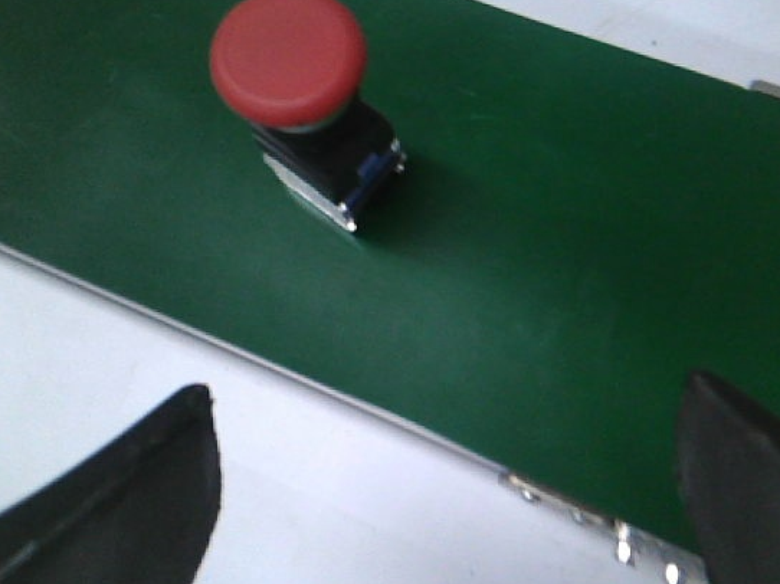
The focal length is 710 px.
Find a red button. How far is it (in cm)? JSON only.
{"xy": [289, 51], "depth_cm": 16.7}
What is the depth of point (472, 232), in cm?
23.4
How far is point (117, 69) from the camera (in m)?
0.257
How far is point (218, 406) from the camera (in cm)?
28.8
